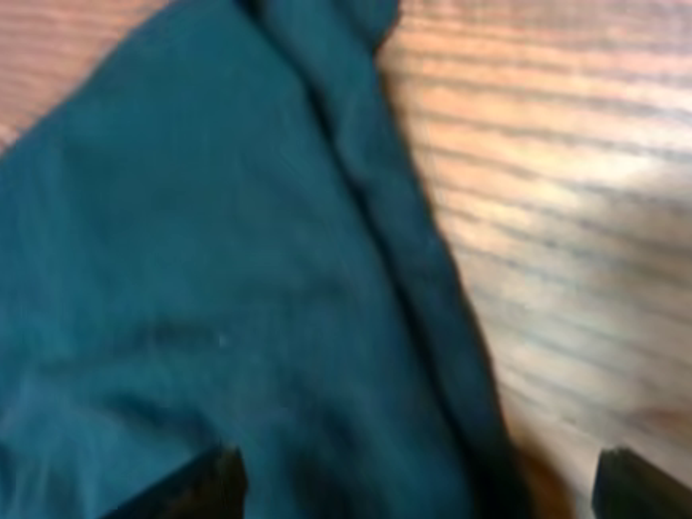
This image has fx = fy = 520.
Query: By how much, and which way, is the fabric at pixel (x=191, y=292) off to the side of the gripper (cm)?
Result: 6.4 to the left
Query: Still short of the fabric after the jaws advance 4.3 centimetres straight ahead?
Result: yep
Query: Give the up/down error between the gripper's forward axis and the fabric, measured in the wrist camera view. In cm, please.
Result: 0.9 up
